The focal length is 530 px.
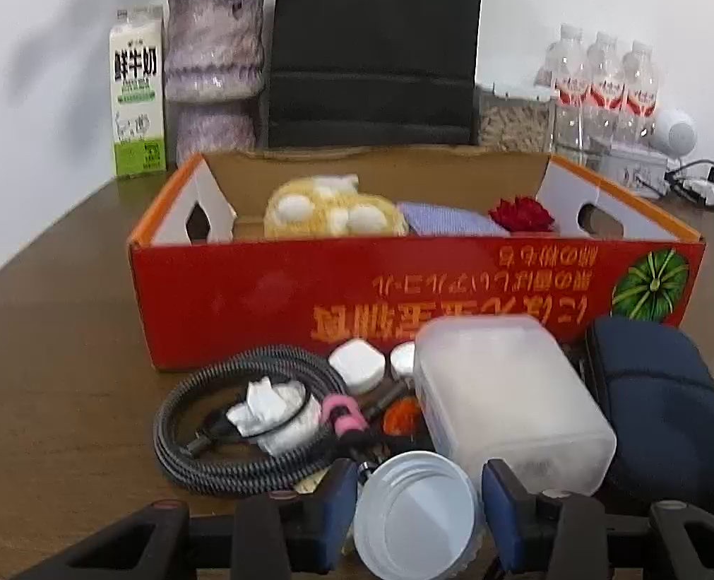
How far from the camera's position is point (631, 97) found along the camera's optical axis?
0.682 metres

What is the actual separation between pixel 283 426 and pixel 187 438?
0.045 m

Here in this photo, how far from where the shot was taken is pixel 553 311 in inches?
11.07

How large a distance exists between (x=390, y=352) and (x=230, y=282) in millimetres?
92

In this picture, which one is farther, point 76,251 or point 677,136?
point 677,136

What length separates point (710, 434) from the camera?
7.27 inches

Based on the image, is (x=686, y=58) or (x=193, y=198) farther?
(x=686, y=58)

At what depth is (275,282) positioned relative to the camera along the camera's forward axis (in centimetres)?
24.9

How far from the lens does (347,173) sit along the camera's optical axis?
1.505 feet

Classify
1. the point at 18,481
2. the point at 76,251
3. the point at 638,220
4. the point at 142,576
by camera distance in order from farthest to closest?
the point at 76,251, the point at 638,220, the point at 18,481, the point at 142,576

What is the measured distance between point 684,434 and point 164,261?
0.245 m

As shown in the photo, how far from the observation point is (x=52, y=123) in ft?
2.392

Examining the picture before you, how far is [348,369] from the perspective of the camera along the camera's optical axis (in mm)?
253

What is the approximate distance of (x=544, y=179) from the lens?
482mm

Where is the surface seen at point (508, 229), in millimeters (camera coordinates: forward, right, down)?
(424, 125, -51)

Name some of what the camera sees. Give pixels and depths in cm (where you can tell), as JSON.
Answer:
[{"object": "red cardboard box", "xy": [257, 301], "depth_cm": 25.3}, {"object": "yellow plush toy", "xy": [328, 209], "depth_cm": 35.8}, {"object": "red rose", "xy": [522, 214], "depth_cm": 42.8}, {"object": "coiled grey cable", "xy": [200, 428]}, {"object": "frosted plastic box", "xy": [504, 393], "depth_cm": 19.4}, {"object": "white round lid", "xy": [416, 527], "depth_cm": 13.3}]

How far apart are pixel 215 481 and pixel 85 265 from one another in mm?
294

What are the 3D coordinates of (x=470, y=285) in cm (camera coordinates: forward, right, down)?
(26.5, 5.8, -0.3)
